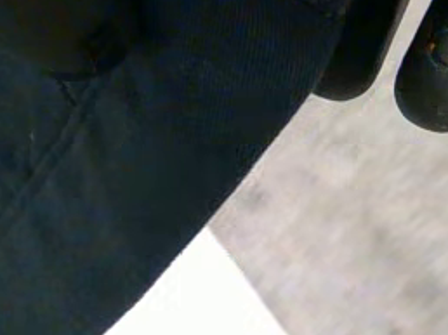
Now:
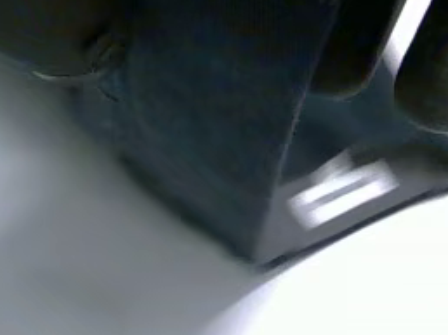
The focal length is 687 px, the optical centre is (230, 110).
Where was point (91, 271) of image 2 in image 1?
out of view
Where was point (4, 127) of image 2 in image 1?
out of view
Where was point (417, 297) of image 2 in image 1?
out of view
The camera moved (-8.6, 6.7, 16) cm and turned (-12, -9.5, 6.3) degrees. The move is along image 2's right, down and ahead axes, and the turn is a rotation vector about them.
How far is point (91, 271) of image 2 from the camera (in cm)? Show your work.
Match in image 1: out of view, so can't triangulate
Depth ~ 22.6 cm
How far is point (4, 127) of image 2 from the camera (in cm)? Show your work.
Match in image 1: out of view, so can't triangulate
Depth ~ 24.3 cm
